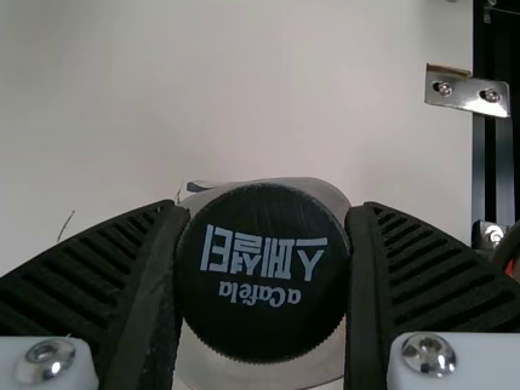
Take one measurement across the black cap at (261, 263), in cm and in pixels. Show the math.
Actual span: about 3.9 cm
Edges: (258, 362), (264, 183)
Apparent span = sqrt((264 - 258)^2 + (362 - 183)^2) = 179 px
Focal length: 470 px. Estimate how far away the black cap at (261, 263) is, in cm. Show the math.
Depth = focal length * actual span / apparent span = 470 * 3.9 / 179 = 10.2 cm
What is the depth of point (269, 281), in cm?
10.4
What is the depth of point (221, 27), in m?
0.384
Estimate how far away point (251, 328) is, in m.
0.103
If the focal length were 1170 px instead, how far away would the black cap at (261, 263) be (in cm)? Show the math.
Depth = focal length * actual span / apparent span = 1170 * 3.9 / 179 = 25.5 cm
